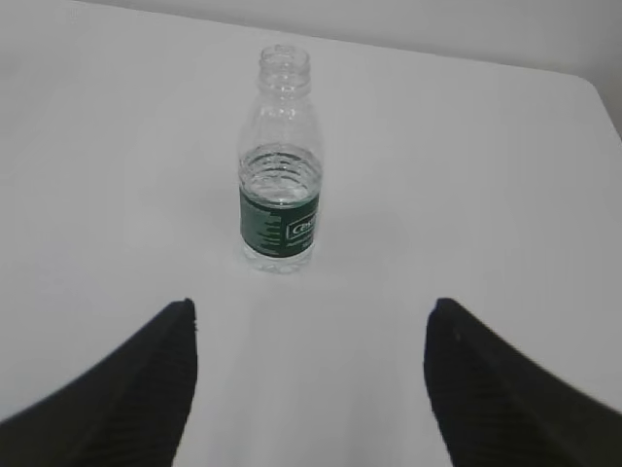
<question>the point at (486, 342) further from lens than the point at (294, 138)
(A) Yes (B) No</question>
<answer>B</answer>
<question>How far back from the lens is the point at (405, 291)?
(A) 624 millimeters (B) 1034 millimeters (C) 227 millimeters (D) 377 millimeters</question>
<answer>D</answer>
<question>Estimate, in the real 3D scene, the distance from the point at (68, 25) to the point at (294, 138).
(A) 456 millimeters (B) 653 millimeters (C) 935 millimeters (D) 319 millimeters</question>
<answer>A</answer>
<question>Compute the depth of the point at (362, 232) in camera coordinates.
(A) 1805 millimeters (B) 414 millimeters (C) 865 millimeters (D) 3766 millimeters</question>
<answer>B</answer>
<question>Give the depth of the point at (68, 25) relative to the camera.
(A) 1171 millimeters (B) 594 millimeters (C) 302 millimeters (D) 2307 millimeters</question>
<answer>B</answer>
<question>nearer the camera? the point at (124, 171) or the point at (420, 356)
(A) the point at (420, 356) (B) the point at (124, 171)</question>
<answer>A</answer>
